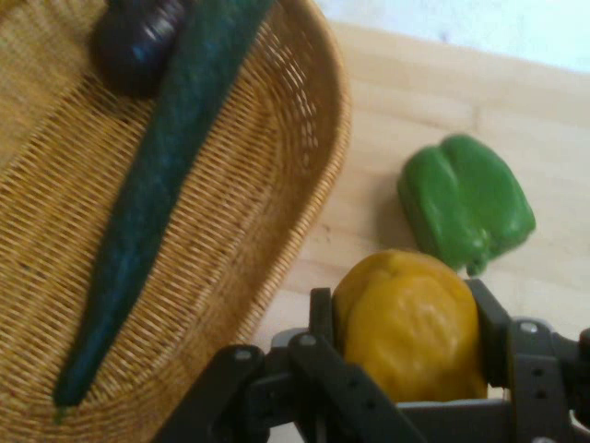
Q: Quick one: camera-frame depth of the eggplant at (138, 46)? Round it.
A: Seen from the camera, the eggplant at (138, 46) lies at a depth of 37 centimeters.
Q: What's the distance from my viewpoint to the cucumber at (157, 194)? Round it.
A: The estimated depth of the cucumber at (157, 194) from the camera is 33 centimeters.
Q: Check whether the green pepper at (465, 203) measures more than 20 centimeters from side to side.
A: Nope.
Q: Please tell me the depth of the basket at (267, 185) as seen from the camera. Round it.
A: The basket at (267, 185) sits 38 centimeters from the camera.
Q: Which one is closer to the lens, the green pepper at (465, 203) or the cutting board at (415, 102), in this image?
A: Of the two, the green pepper at (465, 203) and the cutting board at (415, 102), the one nearest the camera is the green pepper.
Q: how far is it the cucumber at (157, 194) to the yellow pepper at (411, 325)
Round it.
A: Taking depth into account, the cucumber at (157, 194) and the yellow pepper at (411, 325) are 21 centimeters apart.
